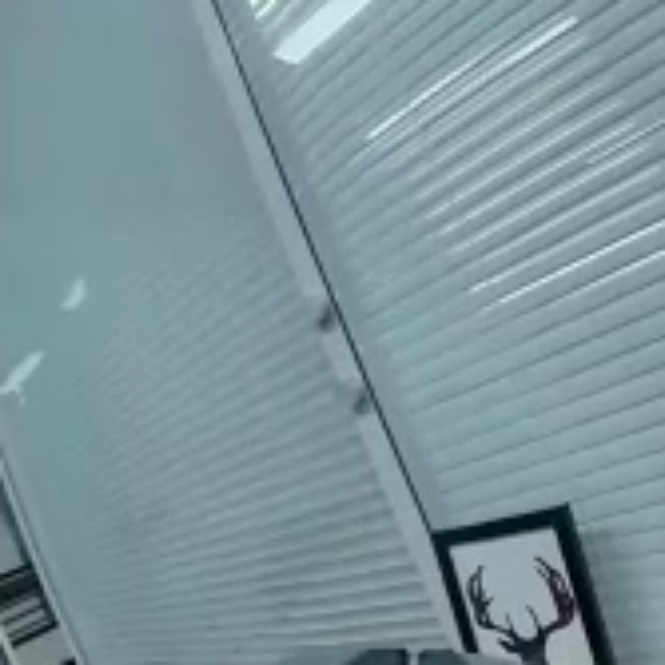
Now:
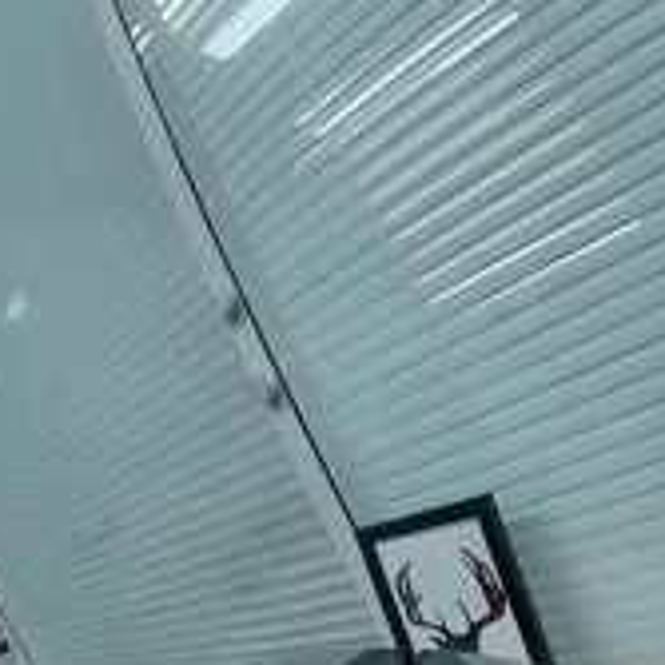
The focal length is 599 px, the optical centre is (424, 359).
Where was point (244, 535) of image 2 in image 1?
[303, 526]
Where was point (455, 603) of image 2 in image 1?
[525, 608]
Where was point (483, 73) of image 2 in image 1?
[558, 88]
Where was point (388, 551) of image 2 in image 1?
[462, 555]
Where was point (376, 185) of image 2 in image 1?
[449, 192]
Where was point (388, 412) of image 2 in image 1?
[462, 416]
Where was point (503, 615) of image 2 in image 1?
[571, 622]
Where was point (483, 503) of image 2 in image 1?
[560, 514]
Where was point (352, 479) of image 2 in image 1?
[431, 485]
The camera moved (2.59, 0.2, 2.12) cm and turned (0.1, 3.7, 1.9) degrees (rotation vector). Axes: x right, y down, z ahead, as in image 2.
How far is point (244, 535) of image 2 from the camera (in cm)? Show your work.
Match in image 1: (303, 526)
Lens distortion: too large to triangulate
Depth ≈ 69.2 cm
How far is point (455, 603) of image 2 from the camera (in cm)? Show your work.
Match in image 1: (525, 608)
Lens distortion: too large to triangulate
Depth ≈ 51.9 cm
